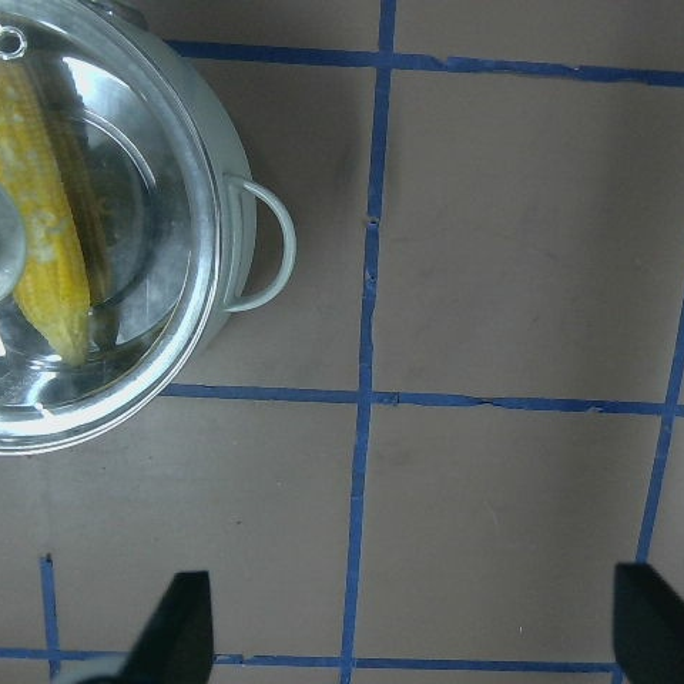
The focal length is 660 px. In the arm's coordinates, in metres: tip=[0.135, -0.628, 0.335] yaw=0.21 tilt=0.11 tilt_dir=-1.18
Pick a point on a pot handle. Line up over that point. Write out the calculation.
Pot handle: at (268, 245)
Spot straight below the gripper: (368, 333)
Error right in the picture ≈ -0.070 m
Error up in the picture ≈ 0.065 m
Picture right, in the arm's axes = (cos(yaw), sin(yaw)) = (cos(0.21), sin(0.21)) = (0.978, 0.208)
Picture up, in the arm's axes = (-sin(yaw), cos(yaw)) = (-0.208, 0.978)
Move = error right · picture right + error up · picture up = -0.070 · (0.978, 0.208) + 0.065 · (-0.208, 0.978) = (-0.082, 0.049) m
New position = tip + move = (0.135, -0.628) + (-0.082, 0.049) = (0.053, -0.579) m
Distance to move = √((-0.082)² + 0.049²) = 0.096 m
Lined up to begin with (within 0.02 m)? 0.096 ≥ 0.02, so no
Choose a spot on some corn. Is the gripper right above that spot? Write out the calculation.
Corn: at (22, 185)
Spot straight below the gripper: (368, 333)
Error right in the picture ≈ -0.193 m
Error up in the picture ≈ 0.106 m
Picture right, in the arm's axes = (cos(yaw), sin(yaw)) = (cos(0.21), sin(0.21)) = (0.978, 0.208)
Picture up, in the arm's axes = (-sin(yaw), cos(yaw)) = (-0.208, 0.978)
Move = error right · picture right + error up · picture up = -0.193 · (0.978, 0.208) + 0.106 · (-0.208, 0.978) = (-0.211, 0.064) m
New position = tip + move = (0.135, -0.628) + (-0.211, 0.064) = (-0.076, -0.564) m
Distance to move = √((-0.211)² + 0.064²) = 0.220 m
Lined up (within 0.02 m)? 0.220 ≥ 0.02, so no
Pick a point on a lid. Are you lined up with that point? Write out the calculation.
Lid: at (127, 301)
Spot straight below the gripper: (368, 333)
Error right in the picture ≈ -0.154 m
Error up in the picture ≈ 0.035 m
Picture right, in the arm's axes = (cos(yaw), sin(yaw)) = (cos(0.21), sin(0.21)) = (0.978, 0.208)
Picture up, in the arm's axes = (-sin(yaw), cos(yaw)) = (-0.208, 0.978)
Move = error right · picture right + error up · picture up = -0.154 · (0.978, 0.208) + 0.035 · (-0.208, 0.978) = (-0.158, 0.002) m
New position = tip + move = (0.135, -0.628) + (-0.158, 0.002) = (-0.023, -0.626) m
Distance to move = √((-0.158)² + 0.002²) = 0.158 m
Lined up (within 0.02 m)? 0.158 ≥ 0.02, so no
